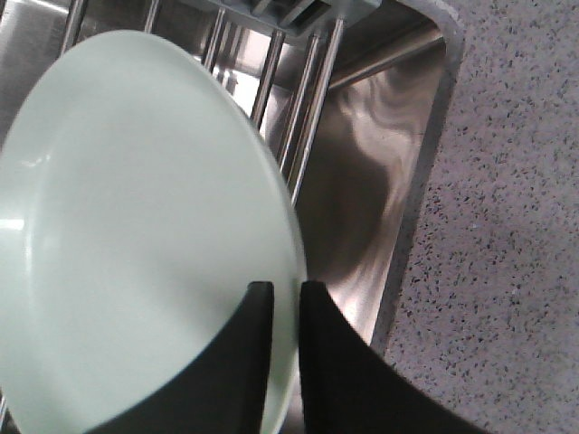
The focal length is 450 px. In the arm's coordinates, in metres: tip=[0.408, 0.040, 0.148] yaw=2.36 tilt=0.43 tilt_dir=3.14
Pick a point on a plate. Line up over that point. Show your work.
Plate: at (146, 207)
Spot straight below the gripper: (288, 312)
Error right in the image ≈ -0.035 m
Error up in the image ≈ 0.023 m
Image right, in the arm's axes = (cos(yaw), sin(yaw)) = (cos(2.36), sin(2.36)) = (-0.710, 0.704)
Image up, in the arm's axes = (-sin(yaw), cos(yaw)) = (-0.704, -0.710)
Move = error right × image right + error up × image up = -0.035 × (-0.710, 0.704) + 0.023 × (-0.704, -0.710) = (0.009, -0.041) m
Target = tip + move = (0.408, 0.040) + (0.009, -0.041) = (0.417, -0.001) m
Length of the move = √(0.009² + (-0.041)²) = 0.042 m
Lined up already (within 0.02 m)? 0.042 ≥ 0.02, so no
